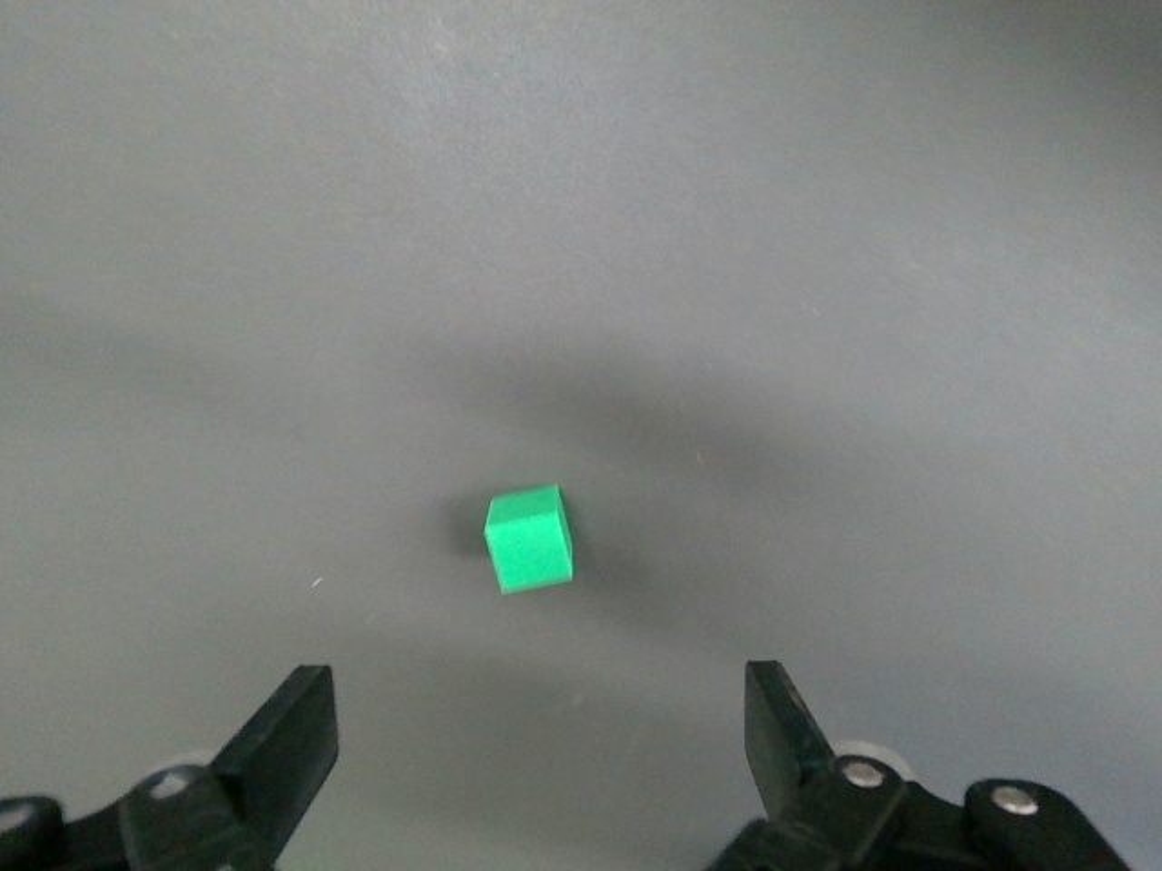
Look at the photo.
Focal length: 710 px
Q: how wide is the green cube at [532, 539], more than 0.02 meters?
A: yes
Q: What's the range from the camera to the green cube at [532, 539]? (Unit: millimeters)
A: The camera is 327 millimeters from the green cube at [532, 539].
